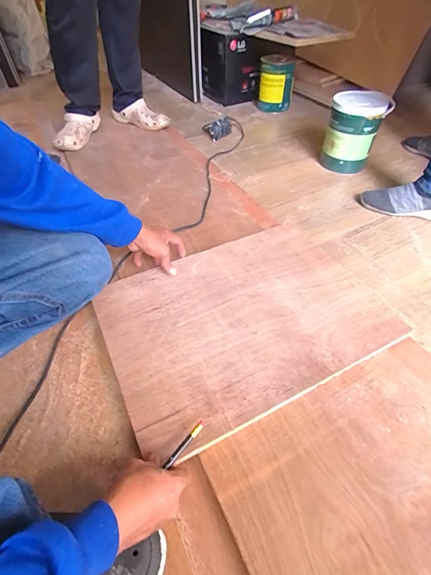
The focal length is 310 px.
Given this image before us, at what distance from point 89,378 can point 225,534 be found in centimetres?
33.5

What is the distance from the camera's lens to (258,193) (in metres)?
1.064

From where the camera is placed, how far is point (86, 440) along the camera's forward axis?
50.4 centimetres

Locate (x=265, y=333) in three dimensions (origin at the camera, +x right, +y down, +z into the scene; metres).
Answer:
(0.097, 0.090, 0.608)

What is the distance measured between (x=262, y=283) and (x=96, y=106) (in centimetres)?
100.4

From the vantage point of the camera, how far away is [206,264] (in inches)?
29.13

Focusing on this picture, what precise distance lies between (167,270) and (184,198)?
0.363m

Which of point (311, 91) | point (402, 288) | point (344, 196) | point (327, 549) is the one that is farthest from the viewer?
point (311, 91)

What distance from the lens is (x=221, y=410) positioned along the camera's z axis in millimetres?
507

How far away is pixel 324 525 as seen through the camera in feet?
1.370

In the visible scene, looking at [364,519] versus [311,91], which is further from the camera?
[311,91]

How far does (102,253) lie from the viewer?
1.582 ft

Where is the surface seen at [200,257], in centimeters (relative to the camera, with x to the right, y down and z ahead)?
(-3.7, -7.2, 75.8)

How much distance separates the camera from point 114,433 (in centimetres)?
51.1

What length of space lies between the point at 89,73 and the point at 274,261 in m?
0.982

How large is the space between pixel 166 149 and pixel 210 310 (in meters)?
0.843

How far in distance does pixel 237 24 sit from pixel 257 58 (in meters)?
0.166

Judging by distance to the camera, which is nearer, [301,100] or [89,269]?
[89,269]

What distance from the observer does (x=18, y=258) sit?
0.386 meters

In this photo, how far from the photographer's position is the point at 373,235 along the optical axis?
0.883 meters

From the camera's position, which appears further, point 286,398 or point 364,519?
point 286,398

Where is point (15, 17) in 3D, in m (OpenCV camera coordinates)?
(-1.201, -1.620, 1.873)

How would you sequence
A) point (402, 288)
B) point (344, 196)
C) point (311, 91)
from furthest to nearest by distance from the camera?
point (311, 91), point (344, 196), point (402, 288)
